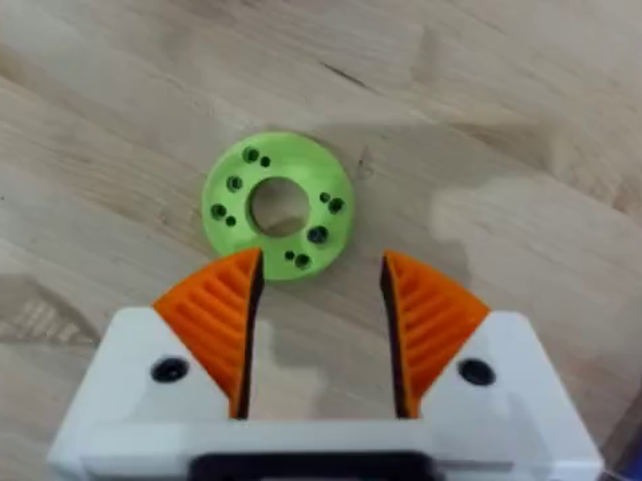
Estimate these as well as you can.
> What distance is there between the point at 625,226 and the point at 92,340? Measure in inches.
Somewhere around 13.6 inches.
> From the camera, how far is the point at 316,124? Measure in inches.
Around 11.7 inches.
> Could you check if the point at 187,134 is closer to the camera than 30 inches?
yes
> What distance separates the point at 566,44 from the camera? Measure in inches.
It's 11.6 inches away.
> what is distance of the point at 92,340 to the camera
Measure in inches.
12.4 inches or so.
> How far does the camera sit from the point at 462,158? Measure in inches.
Depth: 11.9 inches.
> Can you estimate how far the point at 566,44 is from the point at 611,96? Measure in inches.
Looks like 1.7 inches.
